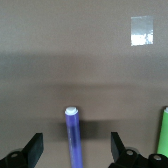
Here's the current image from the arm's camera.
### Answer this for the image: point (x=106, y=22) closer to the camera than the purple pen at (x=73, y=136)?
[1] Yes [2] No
[1] Yes

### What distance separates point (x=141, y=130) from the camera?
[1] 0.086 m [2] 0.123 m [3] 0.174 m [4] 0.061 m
[3] 0.174 m

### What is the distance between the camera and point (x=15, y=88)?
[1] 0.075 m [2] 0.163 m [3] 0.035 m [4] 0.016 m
[2] 0.163 m

